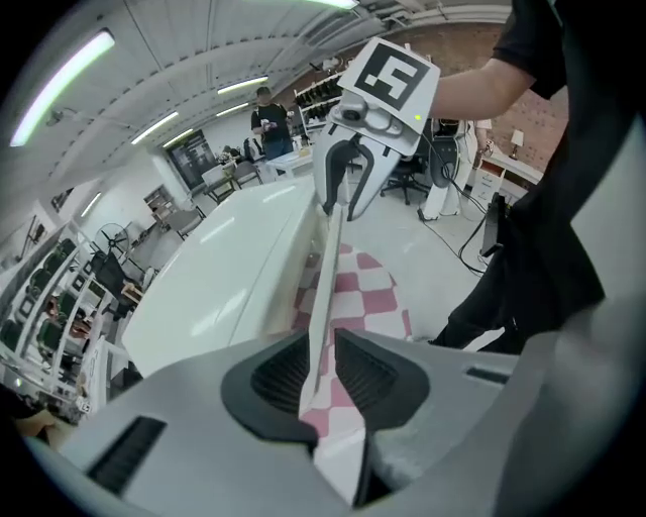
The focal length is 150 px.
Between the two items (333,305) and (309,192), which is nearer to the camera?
(309,192)

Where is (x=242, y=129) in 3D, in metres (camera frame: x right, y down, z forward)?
(-2.345, -3.852, 3.470)

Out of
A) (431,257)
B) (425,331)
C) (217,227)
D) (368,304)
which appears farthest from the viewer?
(431,257)

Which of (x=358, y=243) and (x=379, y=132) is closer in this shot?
(x=379, y=132)

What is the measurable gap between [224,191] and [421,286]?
3.553 metres

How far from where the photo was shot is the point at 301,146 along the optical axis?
1.446 m

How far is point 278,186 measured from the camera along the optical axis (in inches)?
11.81

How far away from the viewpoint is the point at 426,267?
1.119m

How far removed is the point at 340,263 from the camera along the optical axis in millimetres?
462

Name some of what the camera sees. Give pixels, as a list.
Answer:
- bar (325, 273)

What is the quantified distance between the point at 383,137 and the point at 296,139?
1790mm

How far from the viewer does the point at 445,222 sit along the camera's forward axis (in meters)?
1.393

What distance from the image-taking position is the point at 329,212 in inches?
7.50

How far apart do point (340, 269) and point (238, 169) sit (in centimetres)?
324.3

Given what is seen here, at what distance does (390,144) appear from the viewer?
0.135 meters

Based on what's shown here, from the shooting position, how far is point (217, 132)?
10.680 ft

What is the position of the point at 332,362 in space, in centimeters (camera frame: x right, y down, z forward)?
(2.6, 22.5, 28.7)

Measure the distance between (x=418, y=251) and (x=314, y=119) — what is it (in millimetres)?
3709
